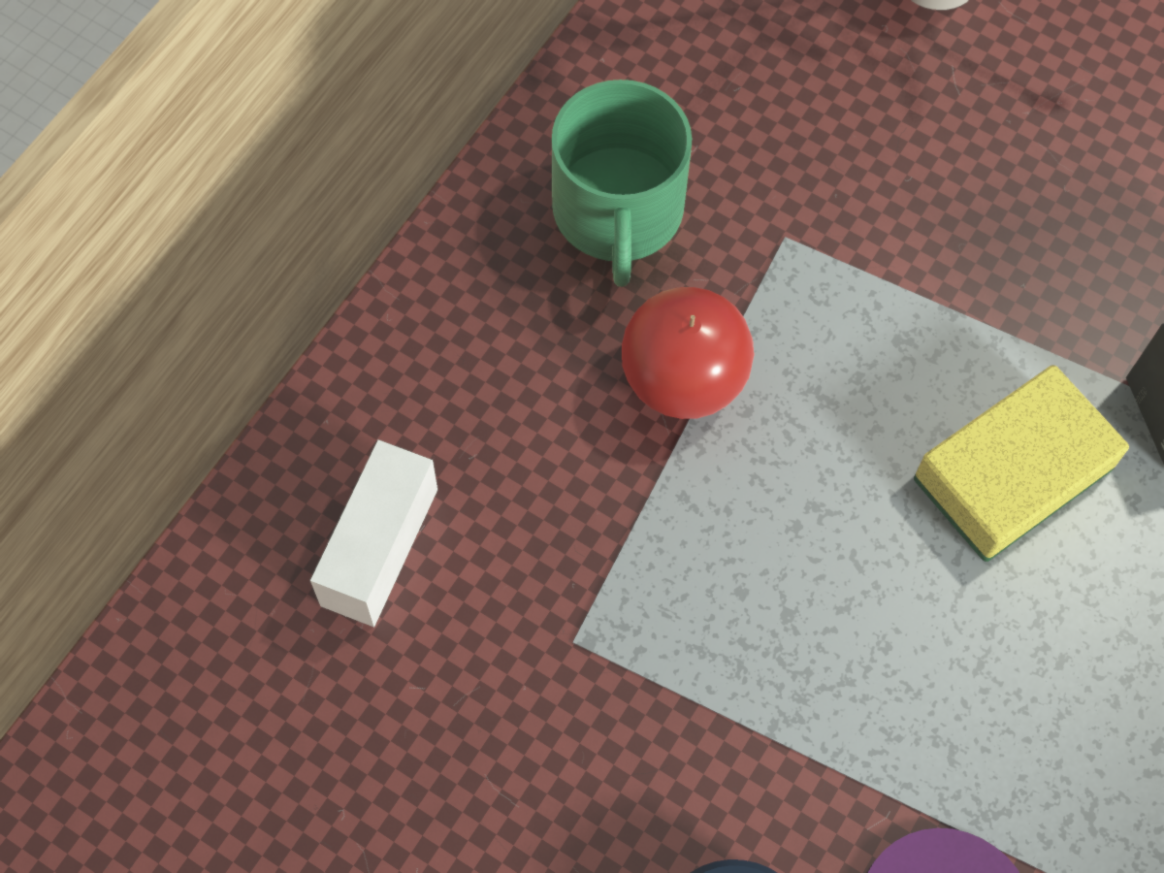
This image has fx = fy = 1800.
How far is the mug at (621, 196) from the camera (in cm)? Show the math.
Real size: about 12.9 cm
Endpoints: (621, 80), (621, 286)
Apparent size = 286 - 80 = 206 px
Depth = focal length * real size / apparent size = 1800 * 12.9 / 206 = 112.7 cm
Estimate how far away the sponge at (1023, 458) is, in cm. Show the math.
Real size: about 10.8 cm
Endpoints: (945, 516), (1093, 407)
Apparent size = sqrt((1093 - 945)^2 + (516 - 407)^2) = 184 px
Depth = focal length * real size / apparent size = 1800 * 10.8 / 184 = 105.7 cm
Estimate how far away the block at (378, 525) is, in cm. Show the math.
Real size: about 10.0 cm
Endpoints: (338, 612), (412, 452)
Apparent size = sqrt((412 - 338)^2 + (612 - 452)^2) = 176 px
Depth = focal length * real size / apparent size = 1800 * 10.0 / 176 = 102.3 cm
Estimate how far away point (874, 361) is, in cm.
110.1
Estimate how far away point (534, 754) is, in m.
1.004
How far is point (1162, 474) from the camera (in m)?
1.073
